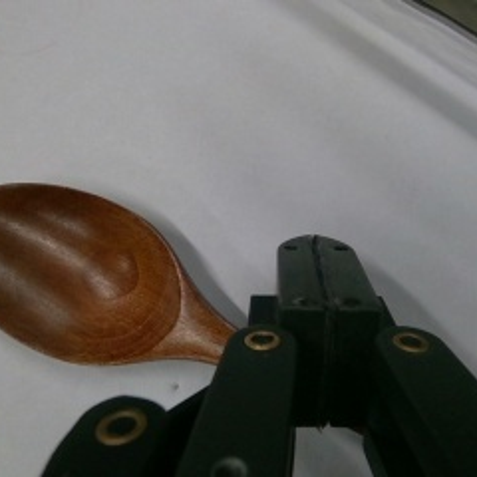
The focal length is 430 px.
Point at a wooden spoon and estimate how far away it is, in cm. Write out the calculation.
Position in the image: (66, 269)
Edge pixels: (51, 354), (124, 209)
Size in pixels = sqrt((124 - 51)^2 + (354 - 209)^2) = 162 px
Real size: about 4.0 cm
Depth = focal length * real size / size in pixels = 430 * 4.0 / 162 = 10.6 cm
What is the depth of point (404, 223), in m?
0.116
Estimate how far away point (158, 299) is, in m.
0.106
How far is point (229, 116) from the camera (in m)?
0.134
